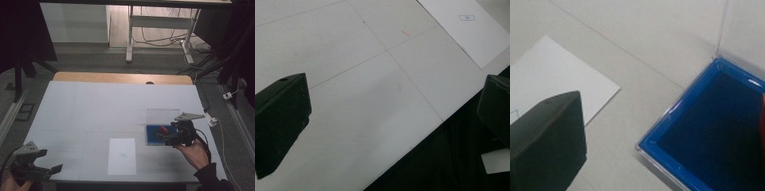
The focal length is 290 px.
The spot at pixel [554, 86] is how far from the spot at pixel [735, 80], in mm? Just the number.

147

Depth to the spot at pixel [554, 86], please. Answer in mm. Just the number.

251

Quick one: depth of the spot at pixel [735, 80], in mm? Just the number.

185

